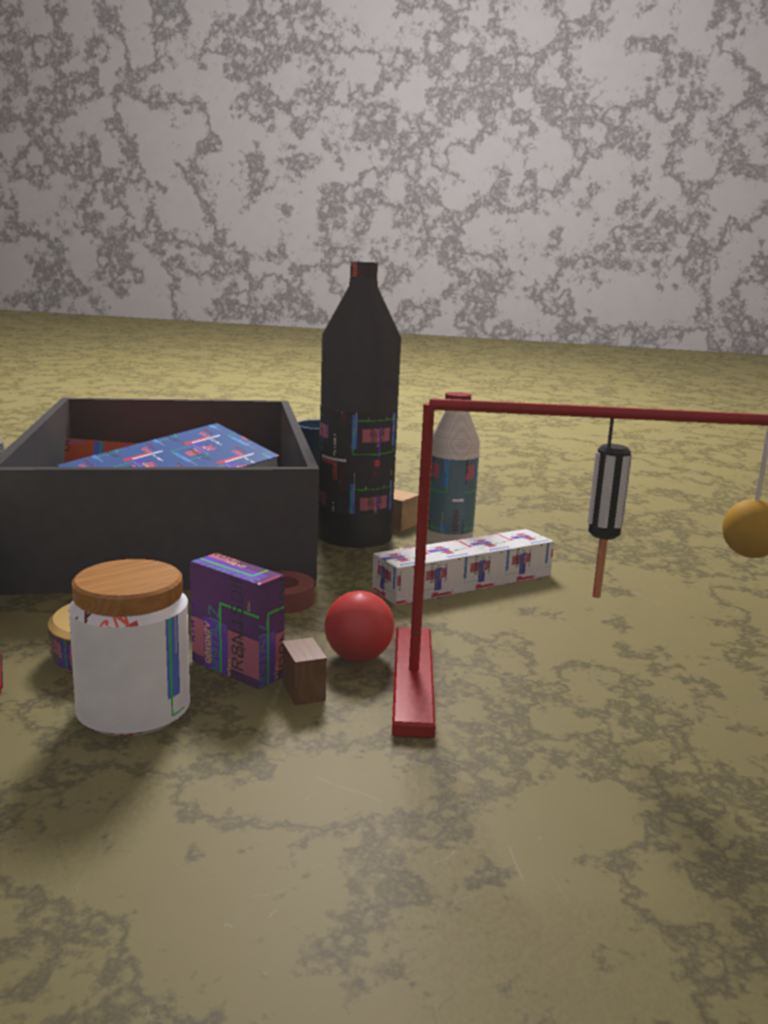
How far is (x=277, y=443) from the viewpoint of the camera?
1194 millimetres

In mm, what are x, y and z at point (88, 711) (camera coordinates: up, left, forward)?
(-133, 196, 566)

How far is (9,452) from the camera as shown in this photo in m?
0.824

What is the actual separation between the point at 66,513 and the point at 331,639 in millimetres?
290

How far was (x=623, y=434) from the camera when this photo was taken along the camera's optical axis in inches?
66.89

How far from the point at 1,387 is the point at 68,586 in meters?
1.311

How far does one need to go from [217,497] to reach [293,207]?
3.271 meters

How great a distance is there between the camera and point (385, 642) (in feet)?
2.216

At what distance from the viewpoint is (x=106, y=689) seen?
555 mm

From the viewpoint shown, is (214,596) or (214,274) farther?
(214,274)

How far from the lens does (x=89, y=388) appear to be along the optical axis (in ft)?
6.456

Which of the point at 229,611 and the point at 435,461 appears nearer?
the point at 229,611

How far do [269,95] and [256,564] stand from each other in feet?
11.178

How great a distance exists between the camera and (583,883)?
45.4 centimetres

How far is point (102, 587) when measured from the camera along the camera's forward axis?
553 millimetres

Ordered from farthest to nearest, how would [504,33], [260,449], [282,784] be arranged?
[504,33] > [260,449] > [282,784]

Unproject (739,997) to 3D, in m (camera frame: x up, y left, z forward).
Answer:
(-0.221, -0.161, 0.387)

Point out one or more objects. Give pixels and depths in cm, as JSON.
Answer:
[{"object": "block", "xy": [304, 671], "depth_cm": 61.5}, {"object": "box", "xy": [237, 619], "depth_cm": 63.7}]
